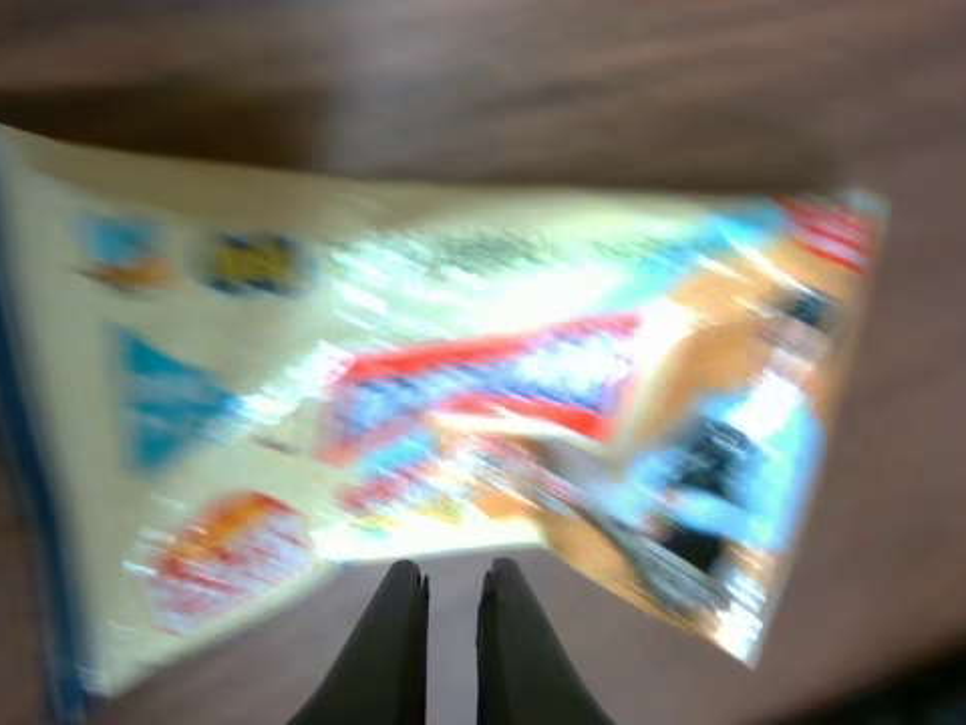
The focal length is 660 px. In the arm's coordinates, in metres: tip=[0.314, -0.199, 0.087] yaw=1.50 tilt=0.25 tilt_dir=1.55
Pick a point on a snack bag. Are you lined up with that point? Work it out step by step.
Snack bag: at (331, 371)
Going straight down, the gripper lands at: (356, 352)
Gap right in the picture ~ -0.007 m
Gap up in the picture ~ -0.005 m
Picture right, in the arm's axes = (cos(yaw), sin(yaw)) = (cos(1.50), sin(1.50)) = (0.071, 0.997)
Picture up, in the arm's axes = (-sin(yaw), cos(yaw)) = (-0.997, 0.071)
Move = gap right * picture right + gap up * picture up = -0.007 * (0.071, 0.997) + (-0.005) * (-0.997, 0.071) = (0.004, -0.007) m
Goal = tip + move = (0.314, -0.199) + (0.004, -0.007) = (0.318, -0.206) m
Distance to move = sqrt(0.004**2 + (-0.007)**2) = 0.008 m
Lined up (within 0.02 m)? 0.008 < 0.02, so yes
